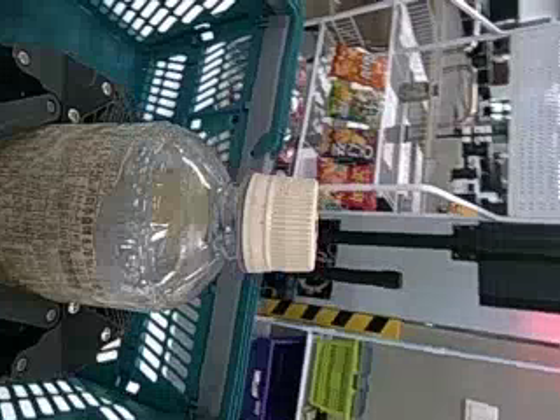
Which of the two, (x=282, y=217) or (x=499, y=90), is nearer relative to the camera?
(x=282, y=217)

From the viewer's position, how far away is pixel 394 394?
1.849 meters

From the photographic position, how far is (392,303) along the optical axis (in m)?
1.977

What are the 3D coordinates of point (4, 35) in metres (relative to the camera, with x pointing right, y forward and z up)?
(-0.279, 0.377, 0.176)

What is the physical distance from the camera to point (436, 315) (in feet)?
6.095

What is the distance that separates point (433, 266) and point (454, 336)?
340 millimetres

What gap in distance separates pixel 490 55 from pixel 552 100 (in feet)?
25.142

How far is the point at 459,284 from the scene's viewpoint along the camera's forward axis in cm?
183.7

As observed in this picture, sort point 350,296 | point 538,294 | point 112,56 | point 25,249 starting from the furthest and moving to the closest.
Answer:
1. point 350,296
2. point 538,294
3. point 112,56
4. point 25,249

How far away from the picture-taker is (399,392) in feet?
6.030

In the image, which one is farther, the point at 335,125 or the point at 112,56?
the point at 335,125

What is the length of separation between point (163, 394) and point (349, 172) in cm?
114.9

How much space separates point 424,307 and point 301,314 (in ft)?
2.193

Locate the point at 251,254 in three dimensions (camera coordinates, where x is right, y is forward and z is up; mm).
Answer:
(-10, 132, -16)

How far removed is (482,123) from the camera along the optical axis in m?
7.598

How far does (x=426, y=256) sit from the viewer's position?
6.373 ft

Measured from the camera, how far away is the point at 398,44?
1321 millimetres
